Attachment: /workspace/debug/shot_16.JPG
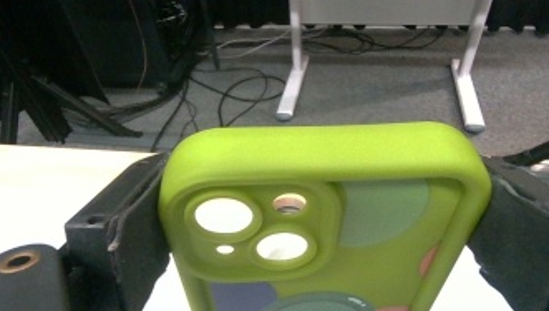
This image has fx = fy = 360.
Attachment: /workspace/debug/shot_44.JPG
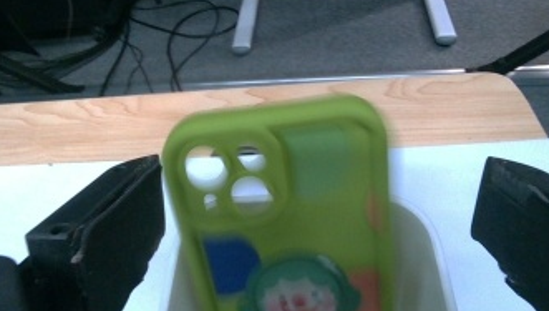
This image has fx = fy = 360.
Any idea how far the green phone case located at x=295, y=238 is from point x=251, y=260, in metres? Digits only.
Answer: 0.02
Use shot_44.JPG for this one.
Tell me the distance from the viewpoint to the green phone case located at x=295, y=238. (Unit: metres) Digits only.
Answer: 0.12
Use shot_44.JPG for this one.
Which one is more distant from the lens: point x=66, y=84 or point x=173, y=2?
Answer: point x=173, y=2
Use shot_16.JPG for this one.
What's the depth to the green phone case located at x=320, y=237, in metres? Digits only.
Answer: 0.08
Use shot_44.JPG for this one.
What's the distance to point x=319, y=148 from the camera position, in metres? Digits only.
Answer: 0.11
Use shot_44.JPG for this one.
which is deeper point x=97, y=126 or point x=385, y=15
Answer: point x=385, y=15
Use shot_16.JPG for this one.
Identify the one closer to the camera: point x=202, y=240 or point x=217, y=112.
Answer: point x=202, y=240
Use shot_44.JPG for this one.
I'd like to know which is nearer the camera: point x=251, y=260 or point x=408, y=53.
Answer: point x=251, y=260
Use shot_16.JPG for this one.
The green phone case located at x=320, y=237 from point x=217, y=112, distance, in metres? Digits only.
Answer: 1.56
